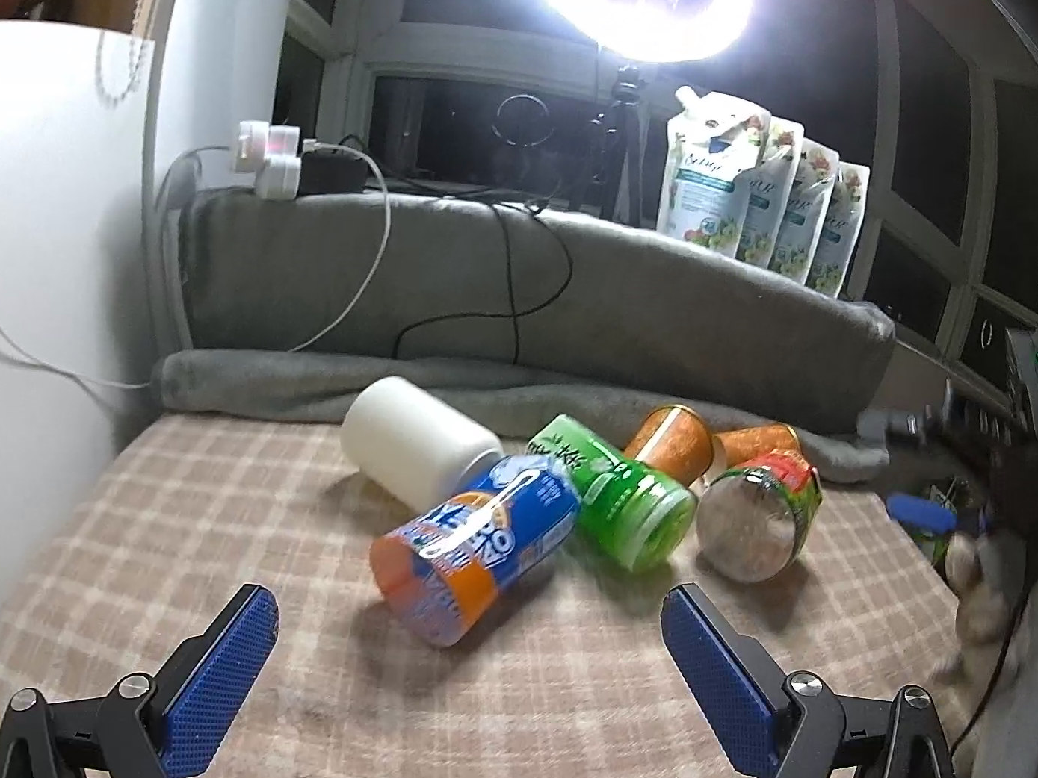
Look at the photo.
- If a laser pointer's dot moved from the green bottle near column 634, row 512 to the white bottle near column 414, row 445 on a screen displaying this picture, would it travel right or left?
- Left.
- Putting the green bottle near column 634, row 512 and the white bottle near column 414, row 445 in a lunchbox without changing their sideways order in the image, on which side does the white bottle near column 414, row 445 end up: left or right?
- Left.
